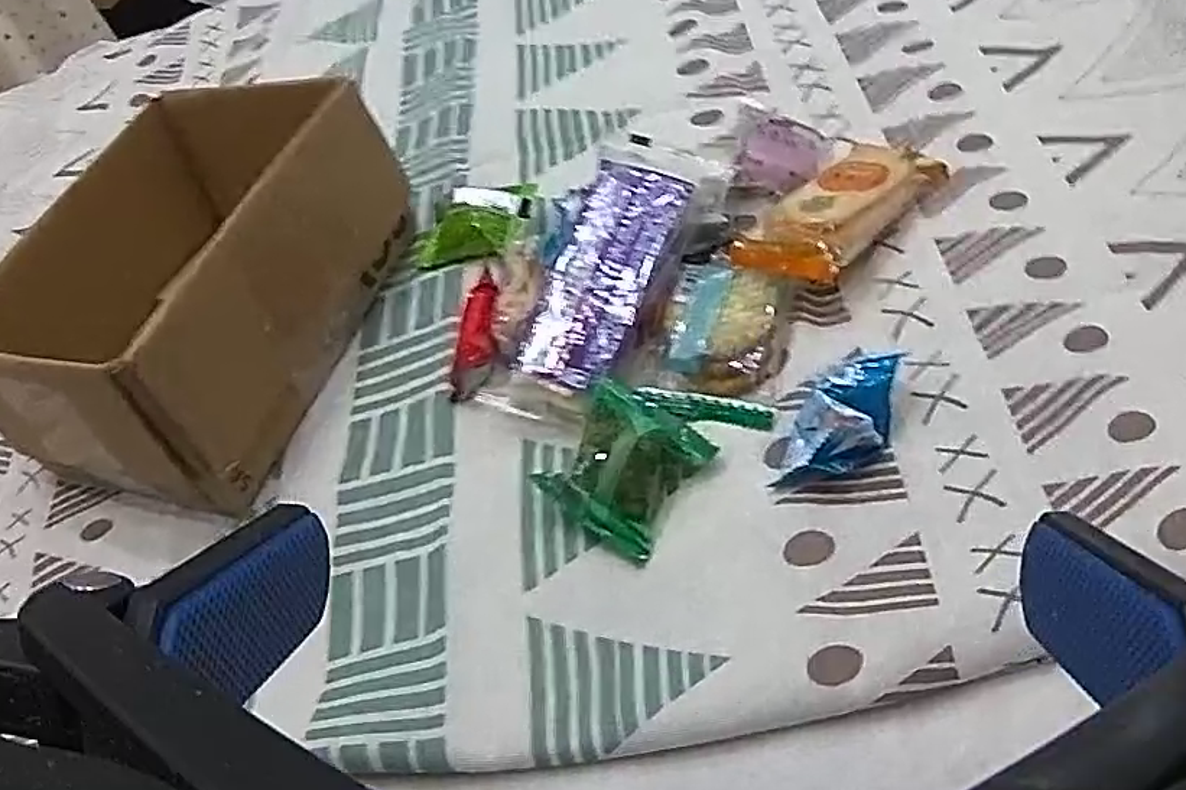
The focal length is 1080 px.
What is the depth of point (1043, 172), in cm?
46.9
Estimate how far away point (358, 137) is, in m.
0.496
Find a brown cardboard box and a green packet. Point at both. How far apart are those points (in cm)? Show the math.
Brown cardboard box: pixel (155, 338), depth ≈ 37.7 cm
Green packet: pixel (637, 455), depth ≈ 38.1 cm
Offset in the image plane ≈ 18.9 cm
Depth offset = 38.1 - 37.7 = 0.4 cm
Distance = sqrt(offset in the image plane^2 + depth offset^2) = sqrt(18.9^2 + 0.4^2) = 18.9 cm
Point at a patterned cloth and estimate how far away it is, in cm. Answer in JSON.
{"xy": [1183, 305], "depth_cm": 38.7}
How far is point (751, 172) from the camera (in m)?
0.495
